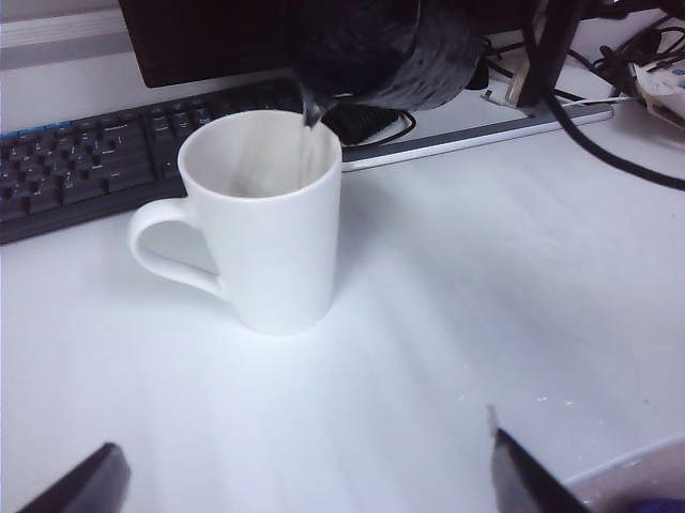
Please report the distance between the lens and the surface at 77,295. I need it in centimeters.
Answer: It's about 34.9 centimeters away.
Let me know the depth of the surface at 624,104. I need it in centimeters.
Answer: I'd say 53.4 centimeters.
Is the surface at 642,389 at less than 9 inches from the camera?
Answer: no
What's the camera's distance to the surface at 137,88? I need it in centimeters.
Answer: Depth: 47.9 centimeters.
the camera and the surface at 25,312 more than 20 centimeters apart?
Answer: yes
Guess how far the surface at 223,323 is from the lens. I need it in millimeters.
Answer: The surface at 223,323 sits about 333 millimeters away.
